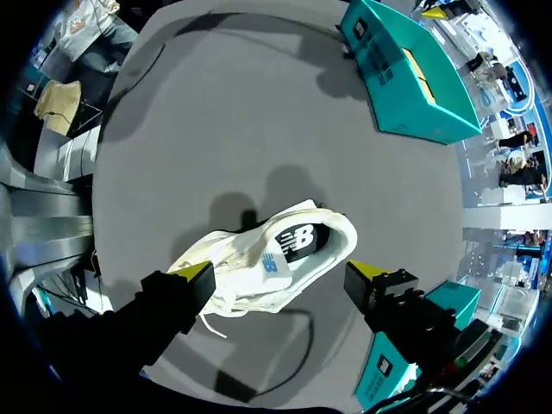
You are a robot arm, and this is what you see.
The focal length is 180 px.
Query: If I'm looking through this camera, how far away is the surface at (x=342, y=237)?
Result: 7.5in
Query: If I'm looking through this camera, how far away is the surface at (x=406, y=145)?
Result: 12.8in
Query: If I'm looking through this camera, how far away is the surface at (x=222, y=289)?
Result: 6.9in
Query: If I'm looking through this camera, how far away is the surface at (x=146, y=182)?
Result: 10.0in
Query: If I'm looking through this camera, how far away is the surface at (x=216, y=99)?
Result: 11.0in
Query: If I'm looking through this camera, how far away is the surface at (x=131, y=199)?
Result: 9.8in
